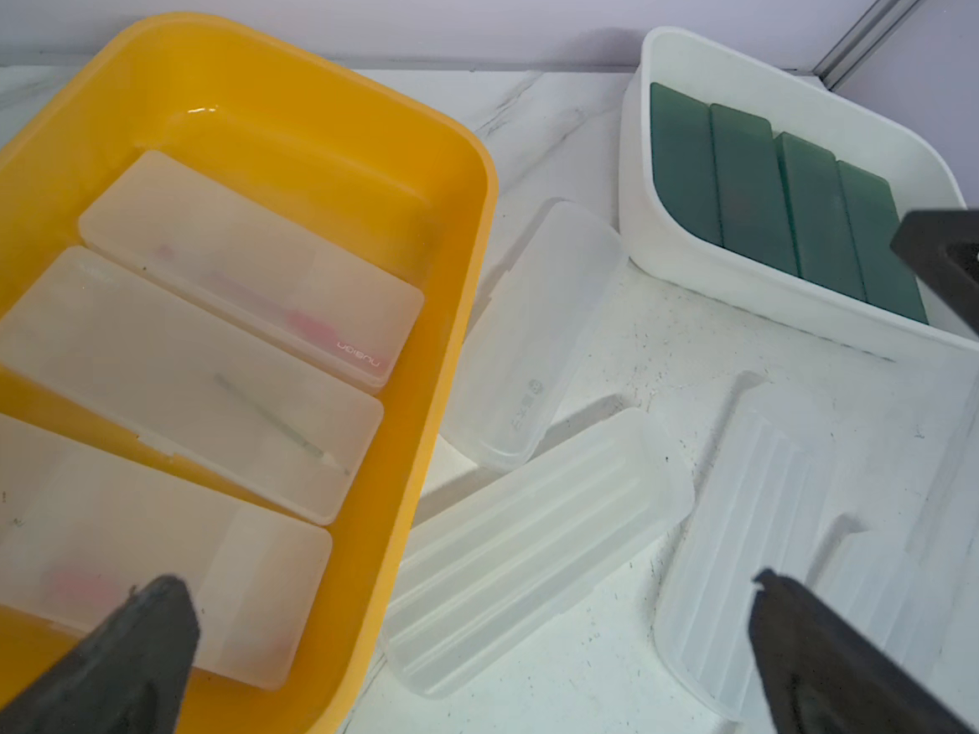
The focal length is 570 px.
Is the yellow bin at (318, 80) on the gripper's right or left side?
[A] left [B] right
[A]
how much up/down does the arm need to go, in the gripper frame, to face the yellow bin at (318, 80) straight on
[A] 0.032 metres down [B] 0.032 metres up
[B]
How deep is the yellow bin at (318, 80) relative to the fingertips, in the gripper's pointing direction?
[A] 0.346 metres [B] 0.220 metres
[A]
